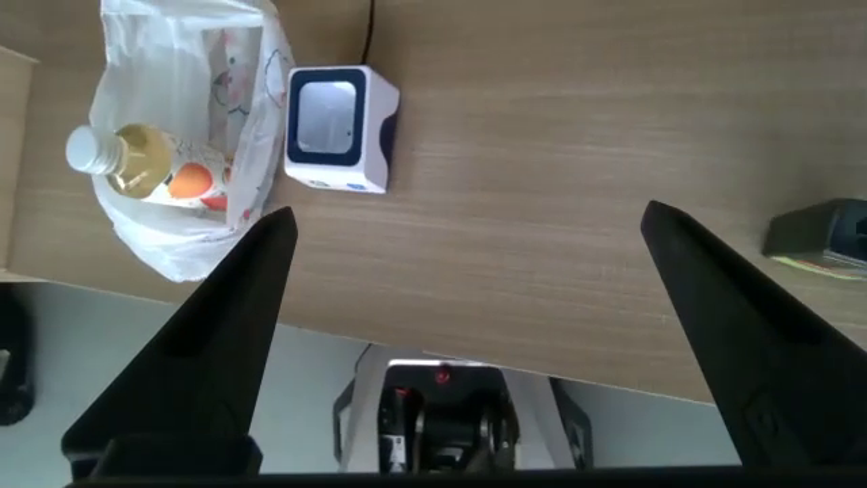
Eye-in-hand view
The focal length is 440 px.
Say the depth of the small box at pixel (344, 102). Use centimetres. roughly 41.5 centimetres
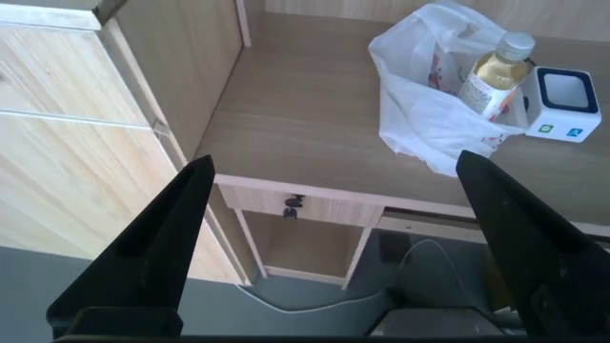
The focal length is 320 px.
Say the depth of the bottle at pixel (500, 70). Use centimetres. roughly 41.1 centimetres
